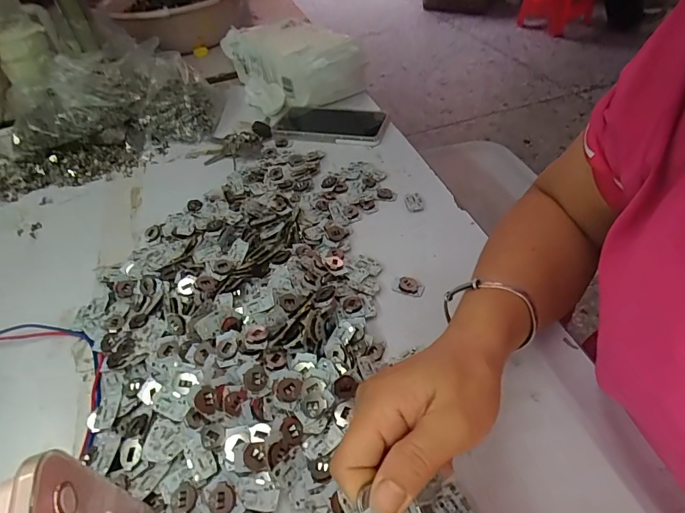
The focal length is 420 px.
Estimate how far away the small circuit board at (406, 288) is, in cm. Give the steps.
Edges: (394, 281), (423, 291)
Actual size parallel to the image plane: about 2.9 cm
Size in pixels = sqrt((423 - 394)^2 + (291 - 281)^2) = 31 px
Distance from the camera = focal length * actual size / size in pixels = 420 * 2.9 / 31 = 39.3 cm
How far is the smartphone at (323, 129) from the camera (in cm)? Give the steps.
Edges: (277, 121), (385, 129)
Actual size parallel to the image plane: about 16.3 cm
Size in pixels = sqrt((385 - 277)^2 + (129 - 121)^2) = 108 px
Distance from the camera = focal length * actual size / size in pixels = 420 * 16.3 / 108 = 63.4 cm
